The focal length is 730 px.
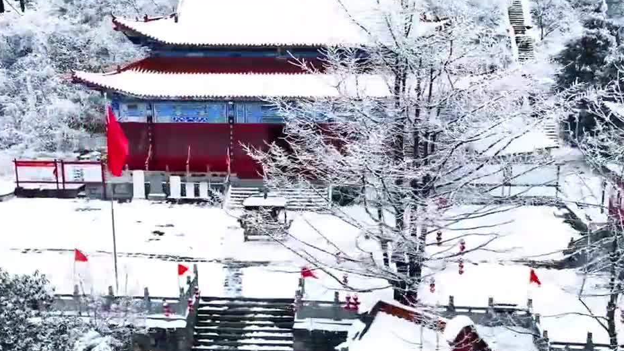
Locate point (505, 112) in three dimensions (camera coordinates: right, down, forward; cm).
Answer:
(312, -101, 1184)

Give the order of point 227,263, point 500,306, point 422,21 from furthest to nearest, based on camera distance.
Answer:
point 227,263 > point 500,306 > point 422,21

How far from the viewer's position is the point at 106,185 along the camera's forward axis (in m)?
26.0

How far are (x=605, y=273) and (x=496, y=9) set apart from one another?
33579 millimetres

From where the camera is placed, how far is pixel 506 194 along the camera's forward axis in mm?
25333

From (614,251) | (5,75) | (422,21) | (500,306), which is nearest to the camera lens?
(614,251)

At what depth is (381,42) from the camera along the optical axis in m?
11.5

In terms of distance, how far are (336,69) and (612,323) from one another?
6.19 metres

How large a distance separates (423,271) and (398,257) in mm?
6930

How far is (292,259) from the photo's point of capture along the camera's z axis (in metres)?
20.5

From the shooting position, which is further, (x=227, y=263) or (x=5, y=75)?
(x=5, y=75)

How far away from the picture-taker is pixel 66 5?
4257cm

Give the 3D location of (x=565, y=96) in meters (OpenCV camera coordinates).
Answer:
(4.70, -1.48, 13.70)

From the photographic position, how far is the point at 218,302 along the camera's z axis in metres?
17.6

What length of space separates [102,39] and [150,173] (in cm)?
1542

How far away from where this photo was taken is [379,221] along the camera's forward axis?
1167cm

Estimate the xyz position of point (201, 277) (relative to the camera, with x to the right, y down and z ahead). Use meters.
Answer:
(-2.92, 2.69, 18.94)

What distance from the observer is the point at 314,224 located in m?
23.1

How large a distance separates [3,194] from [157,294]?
11.3 meters

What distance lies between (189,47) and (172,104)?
222 centimetres

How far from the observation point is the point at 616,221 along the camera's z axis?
11933 millimetres

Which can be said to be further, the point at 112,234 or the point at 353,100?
the point at 112,234

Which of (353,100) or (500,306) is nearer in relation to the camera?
(353,100)
